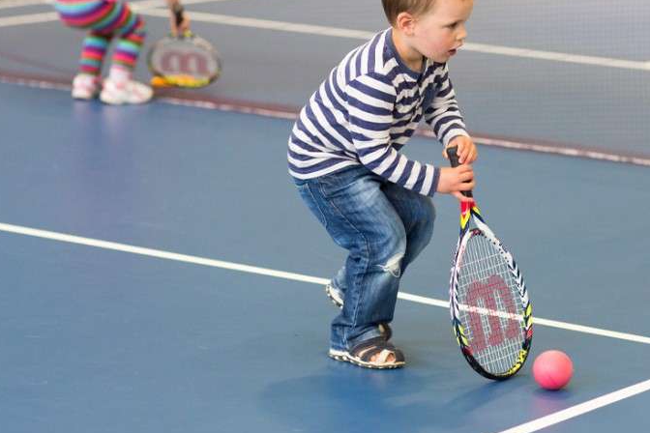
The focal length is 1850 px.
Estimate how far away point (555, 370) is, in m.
4.668
